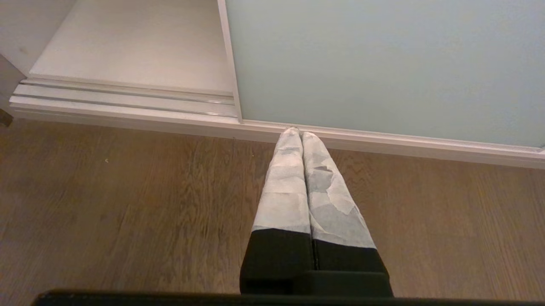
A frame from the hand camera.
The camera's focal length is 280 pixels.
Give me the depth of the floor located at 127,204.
I'd estimate 71.9 centimetres.
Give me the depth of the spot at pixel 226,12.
I'd estimate 44.4 centimetres.
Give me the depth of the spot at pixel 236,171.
I'd estimate 77.3 centimetres.
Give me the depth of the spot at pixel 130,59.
I'd estimate 83.4 centimetres.
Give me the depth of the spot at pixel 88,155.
I'd estimate 77.6 centimetres.
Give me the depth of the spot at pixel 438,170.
I'd estimate 79.4 centimetres.
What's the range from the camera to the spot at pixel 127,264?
The depth is 65.7 centimetres.
